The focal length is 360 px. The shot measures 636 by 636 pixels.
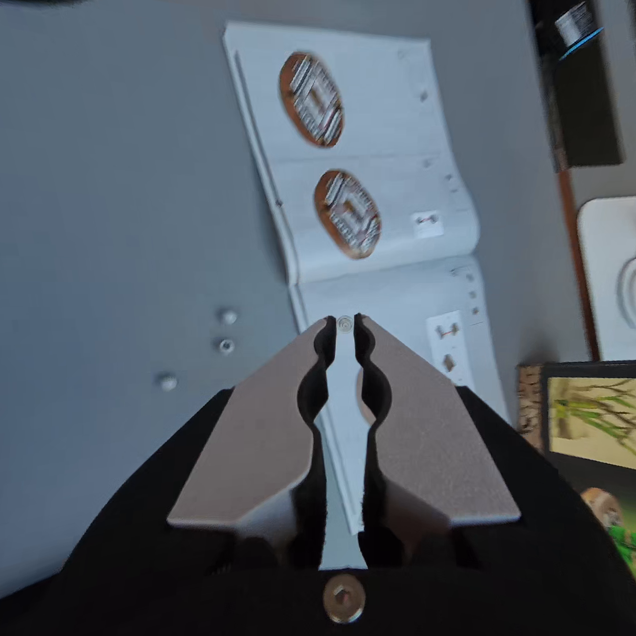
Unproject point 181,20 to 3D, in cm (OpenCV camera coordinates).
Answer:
(-9.0, -20.1, 27.7)

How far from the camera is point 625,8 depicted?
0.43 meters

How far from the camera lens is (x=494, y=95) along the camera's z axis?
0.35m

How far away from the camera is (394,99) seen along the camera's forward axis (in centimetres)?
32.0

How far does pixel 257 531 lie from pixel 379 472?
25 mm

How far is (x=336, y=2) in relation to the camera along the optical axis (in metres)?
0.32

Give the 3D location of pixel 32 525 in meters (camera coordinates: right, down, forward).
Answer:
(-0.162, 0.122, 0.210)

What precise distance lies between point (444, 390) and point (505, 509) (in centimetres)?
3.4

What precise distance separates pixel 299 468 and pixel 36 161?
26.4 centimetres

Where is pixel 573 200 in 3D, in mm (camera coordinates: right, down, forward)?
(278, -124, 374)

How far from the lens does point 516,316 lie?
331 mm

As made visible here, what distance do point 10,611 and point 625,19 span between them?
77.8cm

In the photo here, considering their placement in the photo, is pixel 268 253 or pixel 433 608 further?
pixel 268 253

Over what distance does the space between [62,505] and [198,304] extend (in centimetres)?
14.3

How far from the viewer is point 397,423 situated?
8.1 cm

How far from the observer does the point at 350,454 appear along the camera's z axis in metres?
0.27

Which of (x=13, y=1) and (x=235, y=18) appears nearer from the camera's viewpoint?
(x=13, y=1)

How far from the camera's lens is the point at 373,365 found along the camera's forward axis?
0.10 meters

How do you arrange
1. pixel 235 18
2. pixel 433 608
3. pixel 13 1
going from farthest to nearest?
pixel 235 18
pixel 13 1
pixel 433 608

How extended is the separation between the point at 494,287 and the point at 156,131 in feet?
0.98

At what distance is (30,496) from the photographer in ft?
0.70

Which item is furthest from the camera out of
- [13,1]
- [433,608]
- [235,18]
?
[235,18]
